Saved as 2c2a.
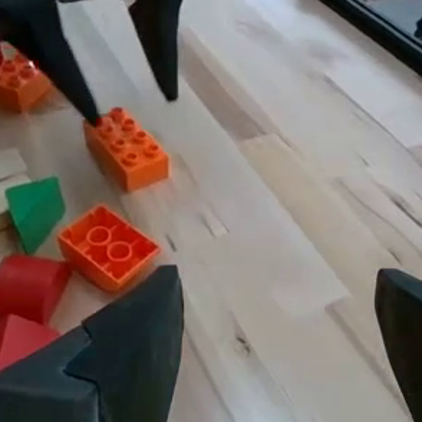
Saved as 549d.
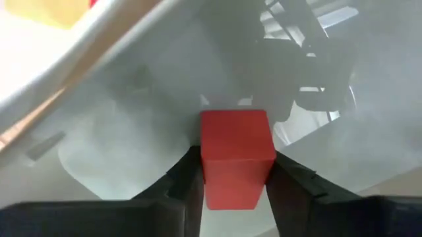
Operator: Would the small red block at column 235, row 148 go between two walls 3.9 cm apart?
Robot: Yes
